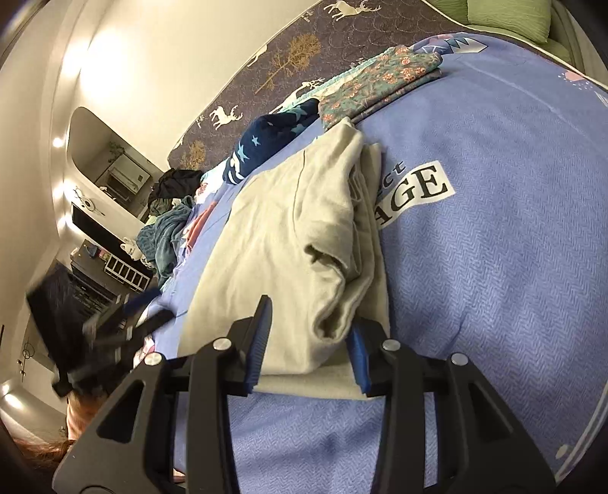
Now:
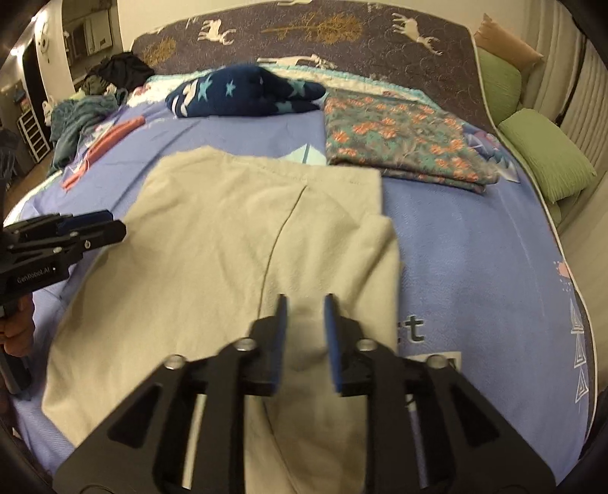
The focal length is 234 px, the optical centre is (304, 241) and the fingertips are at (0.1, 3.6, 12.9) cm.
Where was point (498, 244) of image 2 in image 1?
[463, 92]
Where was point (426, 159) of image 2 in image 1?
[381, 87]
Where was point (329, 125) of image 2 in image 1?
[321, 117]
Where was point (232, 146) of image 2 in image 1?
[270, 166]
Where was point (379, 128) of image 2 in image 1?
[348, 95]
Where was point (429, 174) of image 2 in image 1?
[389, 94]
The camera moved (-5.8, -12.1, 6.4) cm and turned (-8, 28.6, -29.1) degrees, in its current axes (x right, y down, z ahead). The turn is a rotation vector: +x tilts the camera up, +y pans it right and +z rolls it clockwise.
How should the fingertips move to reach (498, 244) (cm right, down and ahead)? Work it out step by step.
Same point in image 1: (463, 92)
Lens distortion: too large to triangulate
Estimated depth: about 18.8 cm
Right of the camera: about 21.0 cm
Down from the camera: about 0.4 cm
From the fingertips = (right, down, depth) - fingertips = (21.0, 0.4, 18.8) - (0.1, 3.6, 12.9) = (20.9, -3.2, 5.9) cm
Is that point where the fingertips would close? no
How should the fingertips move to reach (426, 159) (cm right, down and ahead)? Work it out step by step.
Same point in image 1: (381, 87)
Lens distortion: too large to triangulate
Estimated depth: about 22.6 cm
Right of the camera: about 13.8 cm
Down from the camera: about -9.3 cm
From the fingertips = (right, down, depth) - fingertips = (13.8, -9.3, 22.6) - (0.1, 3.6, 12.9) = (13.7, -12.9, 9.7) cm
Is that point where the fingertips would close? no
